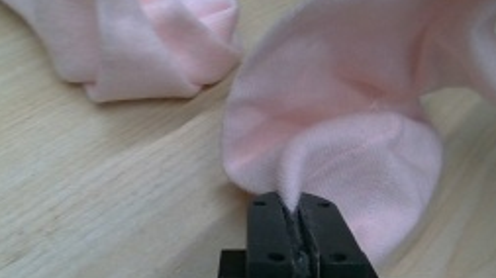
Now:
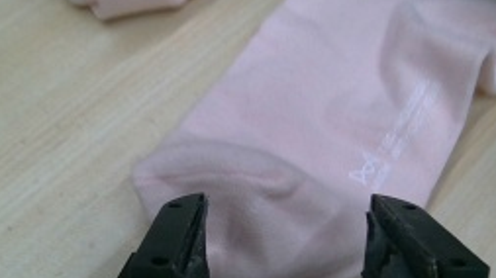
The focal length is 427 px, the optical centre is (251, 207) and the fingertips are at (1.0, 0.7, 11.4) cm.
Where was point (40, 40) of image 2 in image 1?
[13, 117]
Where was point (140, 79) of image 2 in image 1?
[136, 179]
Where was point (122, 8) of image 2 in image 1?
[123, 93]
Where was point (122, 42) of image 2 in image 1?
[118, 130]
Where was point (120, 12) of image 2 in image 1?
[121, 97]
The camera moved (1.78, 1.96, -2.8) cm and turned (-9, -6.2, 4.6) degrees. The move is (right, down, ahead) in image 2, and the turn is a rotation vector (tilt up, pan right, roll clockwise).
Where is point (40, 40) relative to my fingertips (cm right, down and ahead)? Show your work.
Match in image 1: (13, 117)
Lens distortion: small
Corrected for the turn = (13, 117) rotated by (9, 6.2, -4.6) degrees = (53, 69)
Parallax in y = 69 - 40 = 29 px
Pixels from centre = 69 - 207 = -138 px
Depth = (focal length * move down - pixels from centre * move ahead) / parallax = (427 * 1.96 - (-138) * (-2.8)) / 29 = (836.92 - 386.4) / 29 = 450.52 / 29 = 15.5 cm
Right of the camera = (x - centre x) * depth / focal length = (40 - 251) * 15.5 / 427 = -7.7 cm
Down from the camera = (y - centre y) * depth / focal length = (40 - 207) * 15.5 / 427 = -6.1 cm
Offset = (right, down, depth) - fingertips = (-7.7, -6.1, 15.5) - (1.0, 0.7, 11.4) = (-8.7, -6.8, 4.1) cm
Between the fingers? no
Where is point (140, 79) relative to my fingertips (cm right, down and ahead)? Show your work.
Match in image 1: (136, 179)
Lens distortion: small
Corrected for the turn = (136, 179) rotated by (9, 6.2, -4.6) degrees = (178, 119)
Parallax in y = 119 - 79 = 40 px
Pixels from centre = 119 - 207 = -88 px
Depth = (focal length * move down - pixels from centre * move ahead) / parallax = (427 * 1.96 - (-88) * (-2.8)) / 40 = (836.92 - 246.4) / 40 = 590.52 / 40 = 14.8 cm
Right of the camera = (x - centre x) * depth / focal length = (140 - 251) * 14.8 / 427 = -3.8 cm
Down from the camera = (y - centre y) * depth / focal length = (79 - 207) * 14.8 / 427 = -4.4 cm
Offset = (right, down, depth) - fingertips = (-3.8, -4.4, 14.8) - (1.0, 0.7, 11.4) = (-4.8, -5.1, 3.4) cm
Between the fingers? no
